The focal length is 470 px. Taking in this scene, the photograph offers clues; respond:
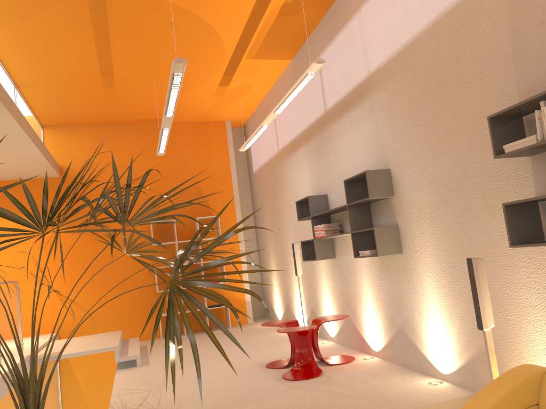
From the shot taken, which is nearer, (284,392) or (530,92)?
(530,92)

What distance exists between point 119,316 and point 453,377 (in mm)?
5956

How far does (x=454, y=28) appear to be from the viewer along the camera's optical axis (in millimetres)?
3404

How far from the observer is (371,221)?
479cm

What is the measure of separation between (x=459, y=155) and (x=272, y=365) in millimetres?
2982

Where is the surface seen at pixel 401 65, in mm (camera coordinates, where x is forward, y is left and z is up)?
(4077, -1106, 1198)

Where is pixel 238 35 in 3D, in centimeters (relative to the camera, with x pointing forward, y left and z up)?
(571, 42, 204)

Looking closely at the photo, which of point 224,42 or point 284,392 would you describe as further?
point 224,42

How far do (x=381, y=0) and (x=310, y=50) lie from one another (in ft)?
5.76

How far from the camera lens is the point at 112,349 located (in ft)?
19.2

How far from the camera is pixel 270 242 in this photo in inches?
332

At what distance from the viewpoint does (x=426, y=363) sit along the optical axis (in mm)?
4091

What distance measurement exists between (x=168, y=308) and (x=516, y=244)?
6.57ft

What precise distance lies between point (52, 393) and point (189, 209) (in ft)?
11.9

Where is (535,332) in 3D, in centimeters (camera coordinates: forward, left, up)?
(293, -163, -79)

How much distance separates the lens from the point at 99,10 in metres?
4.80

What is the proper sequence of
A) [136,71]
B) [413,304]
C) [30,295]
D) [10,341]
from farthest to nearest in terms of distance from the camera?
1. [30,295]
2. [136,71]
3. [10,341]
4. [413,304]

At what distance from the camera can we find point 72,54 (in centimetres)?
566

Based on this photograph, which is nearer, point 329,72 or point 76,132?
point 329,72

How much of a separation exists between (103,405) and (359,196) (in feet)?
19.2

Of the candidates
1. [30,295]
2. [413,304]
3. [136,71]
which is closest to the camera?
[413,304]

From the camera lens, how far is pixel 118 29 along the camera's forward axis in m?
5.21

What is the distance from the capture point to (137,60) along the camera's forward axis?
19.9 feet
